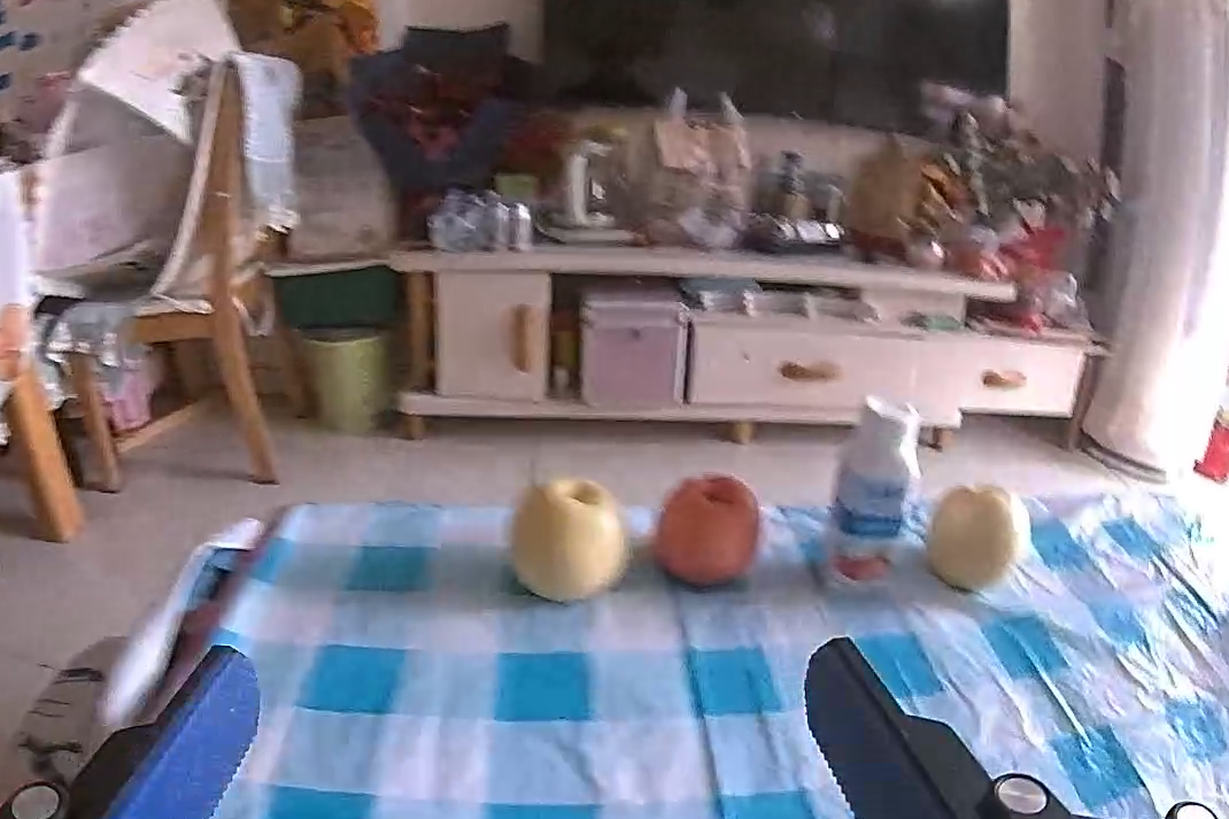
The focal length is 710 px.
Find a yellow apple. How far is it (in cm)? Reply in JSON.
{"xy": [567, 549], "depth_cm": 43.2}
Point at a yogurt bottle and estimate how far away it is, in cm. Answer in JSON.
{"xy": [880, 471], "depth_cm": 41.2}
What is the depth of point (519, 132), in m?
1.49
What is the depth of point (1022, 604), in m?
0.43
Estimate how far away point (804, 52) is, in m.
1.40
